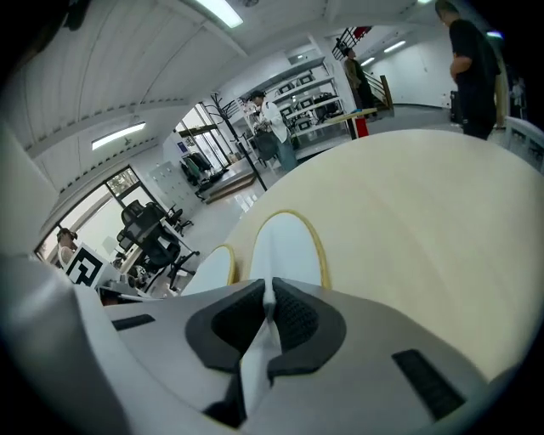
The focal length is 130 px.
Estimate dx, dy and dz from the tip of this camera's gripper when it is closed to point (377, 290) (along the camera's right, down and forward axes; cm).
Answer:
(12.4, 2.9, -0.4)

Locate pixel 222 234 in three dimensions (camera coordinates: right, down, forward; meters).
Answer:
(-0.810, 0.330, 2.122)

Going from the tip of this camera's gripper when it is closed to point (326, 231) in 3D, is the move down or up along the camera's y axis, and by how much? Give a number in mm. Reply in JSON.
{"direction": "up", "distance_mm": 26}

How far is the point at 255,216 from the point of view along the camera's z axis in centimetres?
32.9

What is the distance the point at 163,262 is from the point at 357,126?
3.915 meters

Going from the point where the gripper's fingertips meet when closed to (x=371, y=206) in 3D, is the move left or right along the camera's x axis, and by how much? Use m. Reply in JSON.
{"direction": "right", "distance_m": 0.181}

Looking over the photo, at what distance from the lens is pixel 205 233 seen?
2.480 m

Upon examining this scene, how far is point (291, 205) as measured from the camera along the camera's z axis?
29.5cm

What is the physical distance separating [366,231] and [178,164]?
5.559m

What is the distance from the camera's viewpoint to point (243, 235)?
290 millimetres

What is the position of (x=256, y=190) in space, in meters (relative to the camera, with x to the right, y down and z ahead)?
(-0.291, -0.532, 2.793)

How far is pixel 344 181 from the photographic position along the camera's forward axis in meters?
0.269

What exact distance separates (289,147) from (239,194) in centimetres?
170.0

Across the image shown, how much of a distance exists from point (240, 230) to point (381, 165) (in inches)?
15.25

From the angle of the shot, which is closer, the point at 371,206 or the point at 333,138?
the point at 371,206

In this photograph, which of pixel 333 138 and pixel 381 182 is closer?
pixel 381 182

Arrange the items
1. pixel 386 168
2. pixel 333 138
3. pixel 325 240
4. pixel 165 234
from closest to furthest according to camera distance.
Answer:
pixel 325 240, pixel 386 168, pixel 165 234, pixel 333 138

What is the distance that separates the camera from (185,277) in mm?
1699

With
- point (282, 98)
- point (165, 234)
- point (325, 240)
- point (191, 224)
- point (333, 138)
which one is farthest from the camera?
point (191, 224)

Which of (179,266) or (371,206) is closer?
(371,206)

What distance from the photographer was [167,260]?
1.320 meters

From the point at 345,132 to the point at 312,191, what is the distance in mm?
3594

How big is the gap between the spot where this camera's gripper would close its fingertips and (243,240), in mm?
176

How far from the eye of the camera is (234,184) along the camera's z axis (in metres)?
3.580

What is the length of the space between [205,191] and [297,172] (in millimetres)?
4830

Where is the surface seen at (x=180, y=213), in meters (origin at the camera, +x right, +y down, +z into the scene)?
(-2.301, -0.031, 2.955)

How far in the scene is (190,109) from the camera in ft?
8.950
